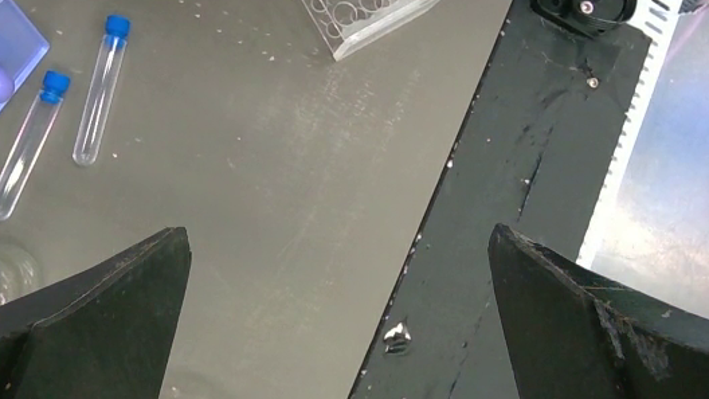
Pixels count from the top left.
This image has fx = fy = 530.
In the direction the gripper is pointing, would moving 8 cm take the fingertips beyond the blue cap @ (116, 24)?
No

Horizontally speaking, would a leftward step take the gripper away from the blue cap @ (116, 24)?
No

